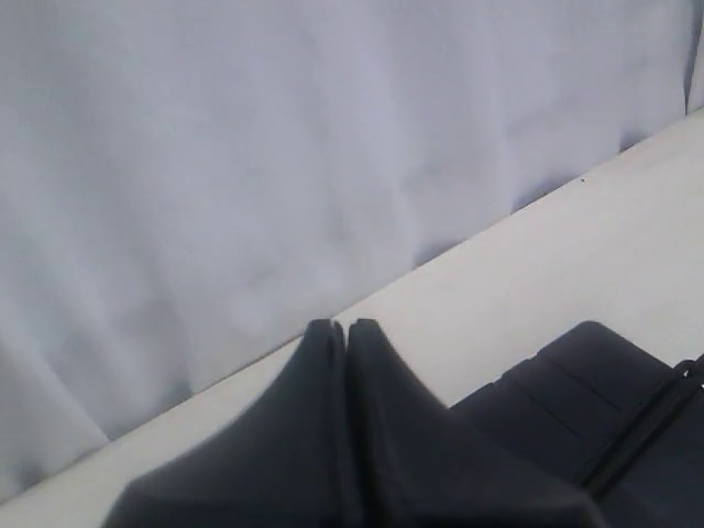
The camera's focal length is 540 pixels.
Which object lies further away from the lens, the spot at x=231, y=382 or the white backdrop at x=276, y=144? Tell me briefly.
The spot at x=231, y=382 lies farther out.

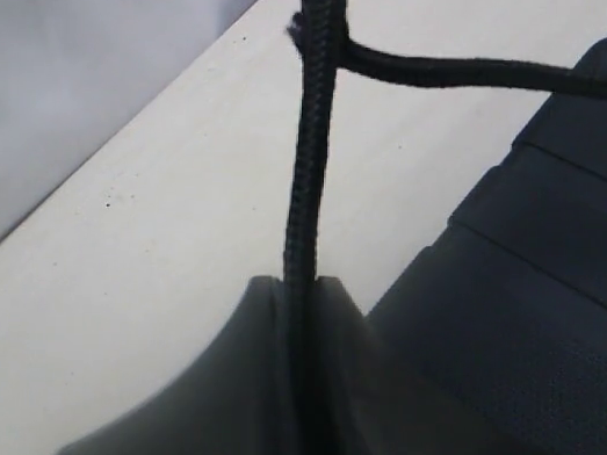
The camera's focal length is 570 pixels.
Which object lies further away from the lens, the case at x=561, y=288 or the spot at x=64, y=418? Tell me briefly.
The spot at x=64, y=418 lies farther out.

